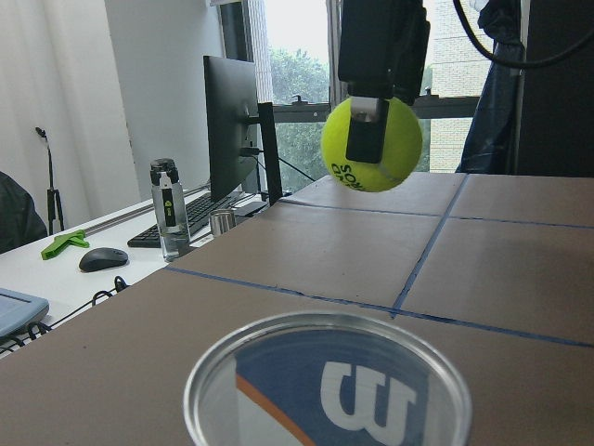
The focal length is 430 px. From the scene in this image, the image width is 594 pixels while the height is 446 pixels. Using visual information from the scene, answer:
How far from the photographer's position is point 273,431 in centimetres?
37.8

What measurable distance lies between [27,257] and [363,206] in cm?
86.7

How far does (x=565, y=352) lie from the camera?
45.2cm

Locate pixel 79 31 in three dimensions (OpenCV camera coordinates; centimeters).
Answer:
(-112.5, -100.2, 221.9)

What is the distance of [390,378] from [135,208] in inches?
48.06

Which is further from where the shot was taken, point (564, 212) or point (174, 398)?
point (564, 212)

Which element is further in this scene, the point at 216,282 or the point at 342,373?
the point at 216,282

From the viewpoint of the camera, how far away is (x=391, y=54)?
298mm

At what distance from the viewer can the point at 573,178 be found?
110.4 cm

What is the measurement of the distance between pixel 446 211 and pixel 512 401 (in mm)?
587

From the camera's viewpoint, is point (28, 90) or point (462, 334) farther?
point (28, 90)

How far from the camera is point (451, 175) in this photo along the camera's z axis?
1.24 m

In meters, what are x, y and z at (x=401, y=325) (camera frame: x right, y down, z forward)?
(0.126, 0.122, 0.525)

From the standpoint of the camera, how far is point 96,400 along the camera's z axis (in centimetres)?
43.1

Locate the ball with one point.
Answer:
(403, 143)

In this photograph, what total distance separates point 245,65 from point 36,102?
1742 mm

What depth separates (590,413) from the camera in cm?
37.1

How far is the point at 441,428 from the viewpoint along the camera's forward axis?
1.205 ft
